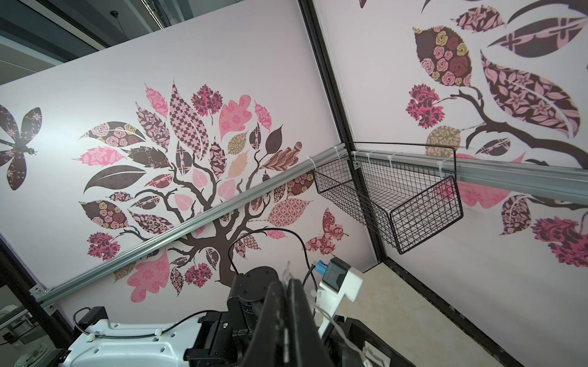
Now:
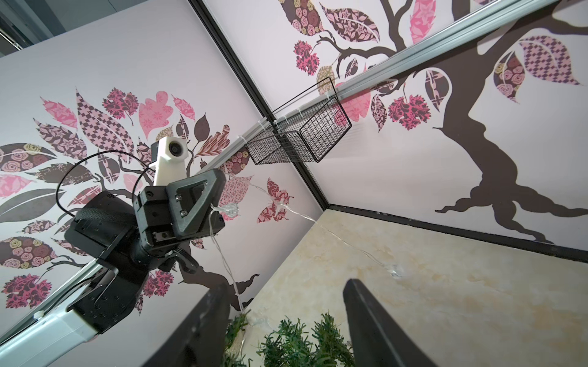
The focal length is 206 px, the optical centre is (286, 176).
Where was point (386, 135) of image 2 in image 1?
[510, 243]
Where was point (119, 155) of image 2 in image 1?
[194, 150]
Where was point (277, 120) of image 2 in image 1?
[356, 152]
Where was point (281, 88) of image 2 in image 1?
[374, 124]
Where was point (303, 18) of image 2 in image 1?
[443, 60]
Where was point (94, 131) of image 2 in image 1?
[179, 124]
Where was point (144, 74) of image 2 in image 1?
[234, 74]
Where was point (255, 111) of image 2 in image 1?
[334, 134]
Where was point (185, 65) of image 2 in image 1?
[276, 71]
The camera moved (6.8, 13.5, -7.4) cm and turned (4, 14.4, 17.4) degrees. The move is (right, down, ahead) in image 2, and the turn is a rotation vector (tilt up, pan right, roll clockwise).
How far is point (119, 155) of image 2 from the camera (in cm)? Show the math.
In image 1: (194, 150)
Lens distortion: small
Without the rotation = (194, 150) rotated by (-4, -14.4, -17.4) degrees = (121, 203)
Parallax in y = 203 - 155 = 48 px
Pixels from centre = 203 - 176 = 27 px
Depth = (focal length * move down - pixels from centre * move ahead) / parallax = (206 * 13.5 - 27 * (-7.4)) / 48 = (2781 - (-199.8)) / 48 = 2980.8 / 48 = 62.1 cm
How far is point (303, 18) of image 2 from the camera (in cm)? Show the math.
In image 1: (443, 60)
Lens distortion: small, but non-square pixels can throw off triangulation
Depth by eye ~ 48.8 cm
